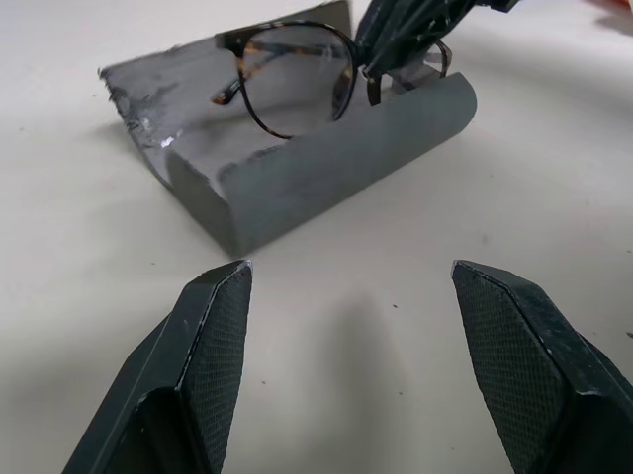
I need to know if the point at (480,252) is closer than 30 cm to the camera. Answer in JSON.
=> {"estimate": true}
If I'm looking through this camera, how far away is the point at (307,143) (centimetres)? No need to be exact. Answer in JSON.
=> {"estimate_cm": 16}
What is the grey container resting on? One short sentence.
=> It is resting on a white surface.
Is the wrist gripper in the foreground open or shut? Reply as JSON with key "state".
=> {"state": "open"}
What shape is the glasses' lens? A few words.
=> Round, slightly oval
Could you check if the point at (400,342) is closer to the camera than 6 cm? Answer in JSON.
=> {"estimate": false}
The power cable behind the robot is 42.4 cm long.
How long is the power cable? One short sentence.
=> The power cable is 42.4 cm long.
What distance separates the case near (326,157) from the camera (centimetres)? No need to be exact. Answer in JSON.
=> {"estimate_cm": 16}
